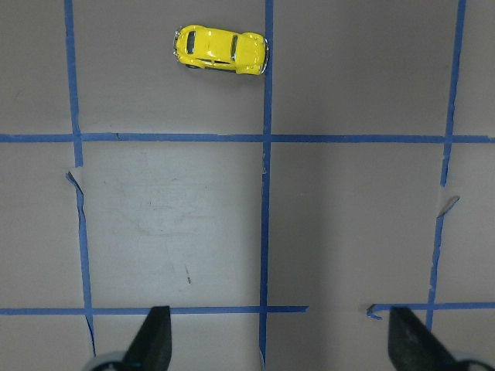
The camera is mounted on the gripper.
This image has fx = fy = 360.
Query: Give the straight-line distance between the car at [202, 46] and the tool tip. (in metres)
Result: 0.341
